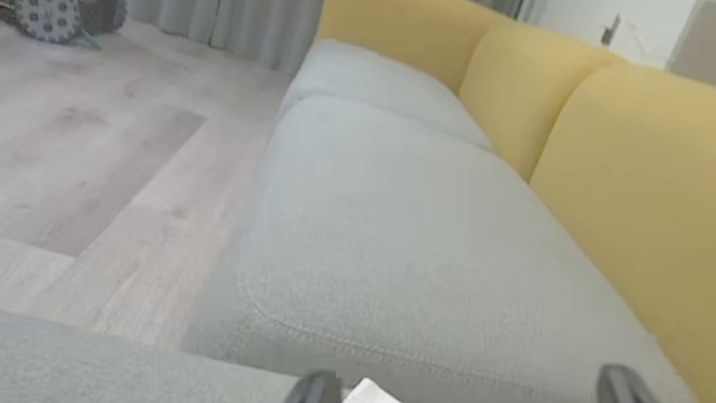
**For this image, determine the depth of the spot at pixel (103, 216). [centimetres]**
~144.8 centimetres

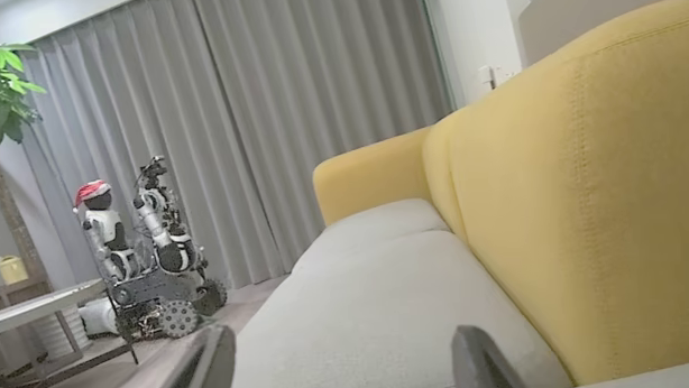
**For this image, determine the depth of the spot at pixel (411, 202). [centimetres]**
~271.6 centimetres

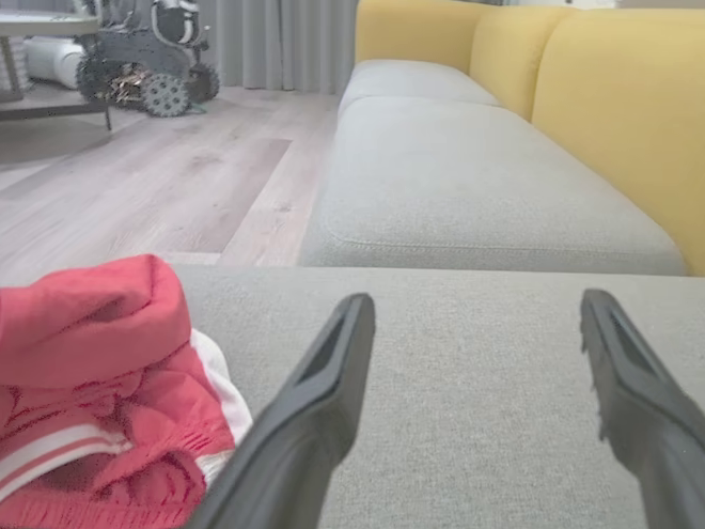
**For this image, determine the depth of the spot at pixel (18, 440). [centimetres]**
~26.9 centimetres

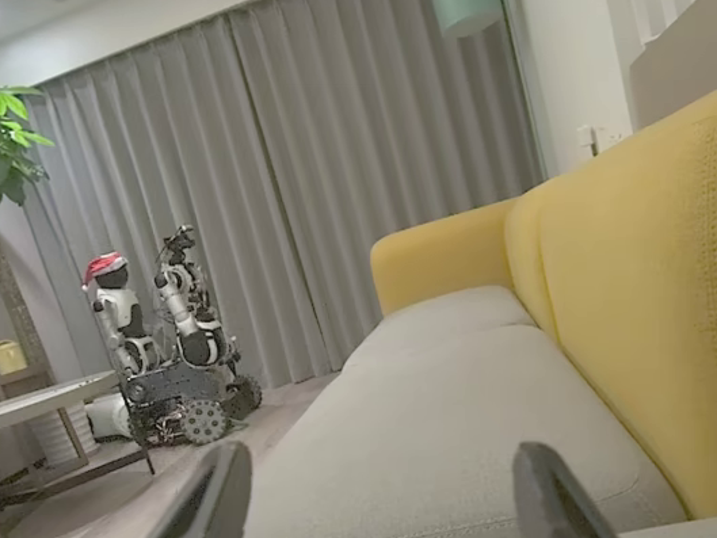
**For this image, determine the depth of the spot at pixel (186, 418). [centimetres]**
~295.9 centimetres

